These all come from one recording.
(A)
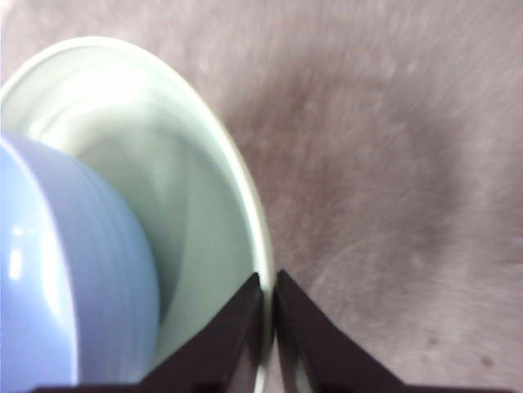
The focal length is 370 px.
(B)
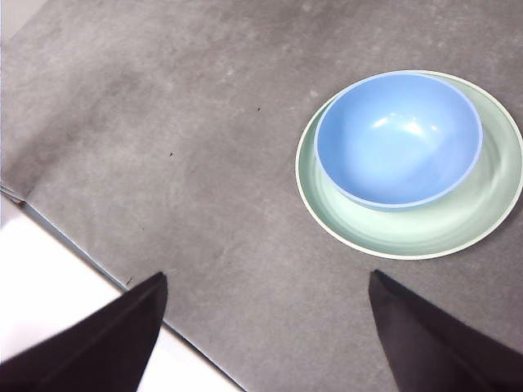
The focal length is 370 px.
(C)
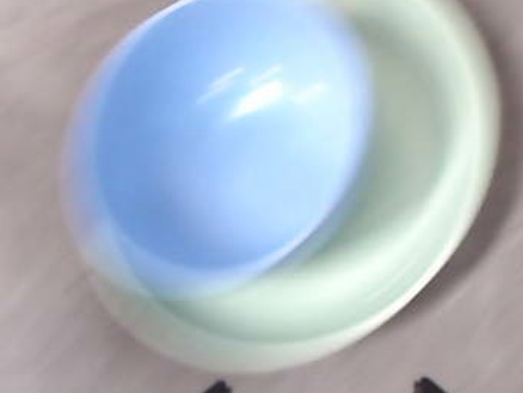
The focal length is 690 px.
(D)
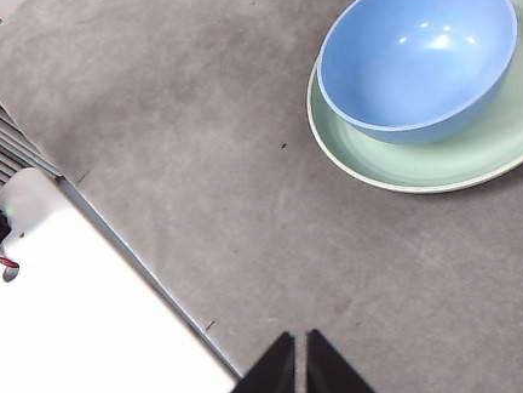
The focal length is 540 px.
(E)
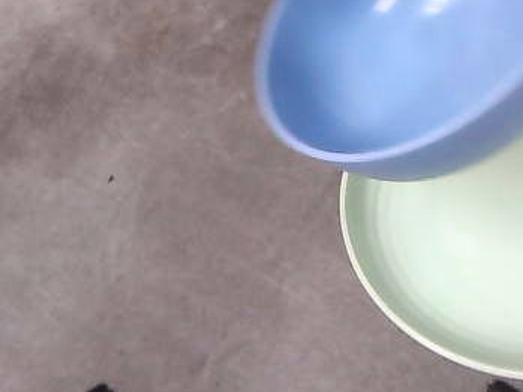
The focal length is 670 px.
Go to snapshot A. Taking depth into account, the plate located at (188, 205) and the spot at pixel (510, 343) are 159 mm apart.
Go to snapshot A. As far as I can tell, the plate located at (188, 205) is 147 mm from the camera.
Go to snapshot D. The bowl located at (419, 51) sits 422 mm from the camera.
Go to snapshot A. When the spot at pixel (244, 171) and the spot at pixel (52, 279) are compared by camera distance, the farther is the spot at pixel (52, 279).
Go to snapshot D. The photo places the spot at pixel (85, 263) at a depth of 487 mm.
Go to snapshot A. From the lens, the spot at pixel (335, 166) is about 240 mm away.
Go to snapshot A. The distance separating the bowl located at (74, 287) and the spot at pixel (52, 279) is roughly 87 mm.
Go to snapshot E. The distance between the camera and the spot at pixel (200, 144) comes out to 445 mm.
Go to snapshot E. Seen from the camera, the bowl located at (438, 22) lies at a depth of 291 mm.
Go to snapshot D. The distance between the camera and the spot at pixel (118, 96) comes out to 574 mm.
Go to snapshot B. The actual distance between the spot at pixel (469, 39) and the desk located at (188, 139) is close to 340 mm.
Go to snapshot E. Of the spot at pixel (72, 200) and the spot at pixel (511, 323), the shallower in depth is the spot at pixel (511, 323).
